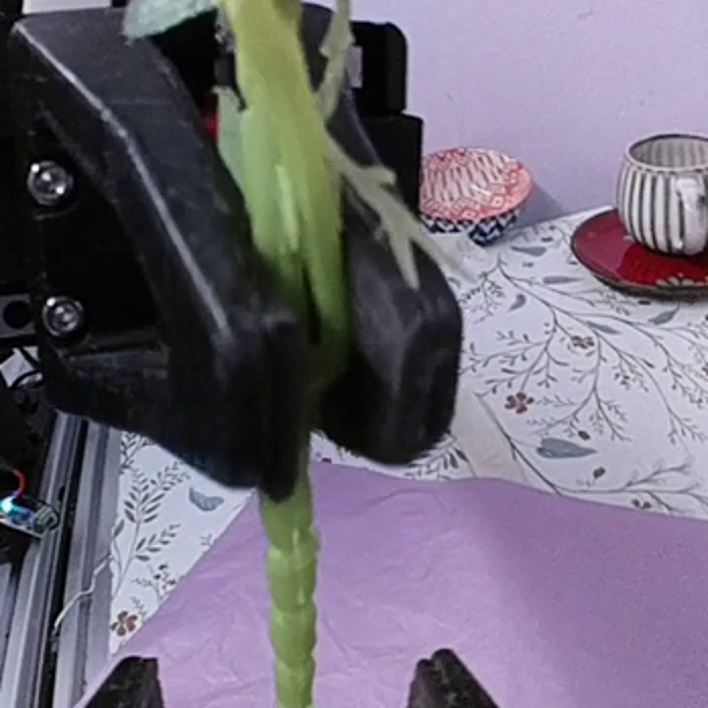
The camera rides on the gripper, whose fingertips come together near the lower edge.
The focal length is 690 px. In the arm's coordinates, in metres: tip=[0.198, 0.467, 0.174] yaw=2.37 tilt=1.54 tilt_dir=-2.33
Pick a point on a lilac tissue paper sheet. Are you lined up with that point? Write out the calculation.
Lilac tissue paper sheet: pixel (692, 670)
Going straight down, the gripper lands at: (286, 683)
Error right in the image ≈ 0.127 m
Error up in the image ≈ 0.070 m
Image right, in the arm's axes = (cos(yaw), sin(yaw)) = (cos(2.37), sin(2.37)) = (-0.717, 0.697)
Image up, in the arm's axes = (-sin(yaw), cos(yaw)) = (-0.697, -0.717)
Move = error right × image right + error up × image up = 0.127 × (-0.717, 0.697) + 0.070 × (-0.697, -0.717) = (-0.140, 0.038) m
New position = tip + move = (0.198, 0.467) + (-0.140, 0.038) = (0.058, 0.505) m
Distance to move = √((-0.140)² + 0.038²) = 0.145 m
Lined up (within 0.02 m)? 0.145 ≥ 0.02, so no
